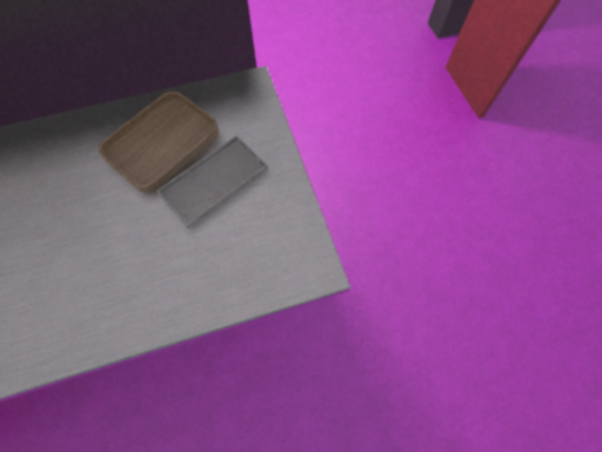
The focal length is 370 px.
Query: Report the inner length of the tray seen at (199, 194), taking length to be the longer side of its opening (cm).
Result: 20.3
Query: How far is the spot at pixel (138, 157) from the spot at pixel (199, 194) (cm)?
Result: 17.4
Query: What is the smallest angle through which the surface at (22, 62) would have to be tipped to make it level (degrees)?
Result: 90
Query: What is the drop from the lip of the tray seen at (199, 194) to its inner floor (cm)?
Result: 1.1
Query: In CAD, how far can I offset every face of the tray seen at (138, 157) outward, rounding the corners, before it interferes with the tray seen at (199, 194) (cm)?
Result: 1.3
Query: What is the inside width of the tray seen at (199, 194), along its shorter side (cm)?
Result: 9.9
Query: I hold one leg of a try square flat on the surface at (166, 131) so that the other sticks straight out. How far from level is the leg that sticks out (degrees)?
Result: 90
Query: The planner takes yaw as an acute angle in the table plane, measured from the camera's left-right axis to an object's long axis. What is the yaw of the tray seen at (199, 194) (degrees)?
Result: 42
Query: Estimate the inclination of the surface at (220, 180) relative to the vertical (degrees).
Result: 90
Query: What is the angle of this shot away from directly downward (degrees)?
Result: 24
